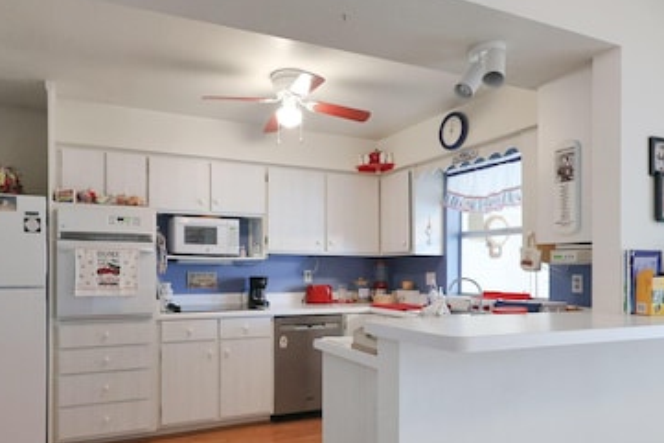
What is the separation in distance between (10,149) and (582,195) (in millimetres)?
3945

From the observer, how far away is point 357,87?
3382 mm

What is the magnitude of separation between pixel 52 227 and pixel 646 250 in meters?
3.40

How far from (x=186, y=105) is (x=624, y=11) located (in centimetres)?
278

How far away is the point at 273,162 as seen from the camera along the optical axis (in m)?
4.21

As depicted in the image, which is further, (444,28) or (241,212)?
(241,212)

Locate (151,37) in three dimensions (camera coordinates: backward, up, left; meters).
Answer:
(-2.61, 0.98, 0.99)

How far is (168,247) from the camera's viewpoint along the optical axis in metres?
3.87

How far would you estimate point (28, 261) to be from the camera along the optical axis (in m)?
2.89

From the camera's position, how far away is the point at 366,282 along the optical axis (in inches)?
194

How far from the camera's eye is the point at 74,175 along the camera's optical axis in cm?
343

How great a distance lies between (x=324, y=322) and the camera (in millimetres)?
4051

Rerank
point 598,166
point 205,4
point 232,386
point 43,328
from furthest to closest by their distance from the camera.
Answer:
point 232,386, point 43,328, point 598,166, point 205,4

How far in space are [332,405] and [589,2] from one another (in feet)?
6.29

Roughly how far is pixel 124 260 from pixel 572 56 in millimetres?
2874

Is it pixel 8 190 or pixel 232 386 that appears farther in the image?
pixel 232 386

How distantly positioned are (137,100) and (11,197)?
1130mm

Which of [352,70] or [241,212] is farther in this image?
[241,212]

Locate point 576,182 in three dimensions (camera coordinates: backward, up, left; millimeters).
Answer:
(-2217, 158, -1075)

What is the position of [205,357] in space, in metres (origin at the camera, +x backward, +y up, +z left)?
(-3.55, -1.07, 1.00)

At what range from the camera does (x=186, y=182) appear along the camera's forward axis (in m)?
3.86

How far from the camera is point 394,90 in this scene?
11.4ft

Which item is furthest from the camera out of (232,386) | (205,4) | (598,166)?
(232,386)
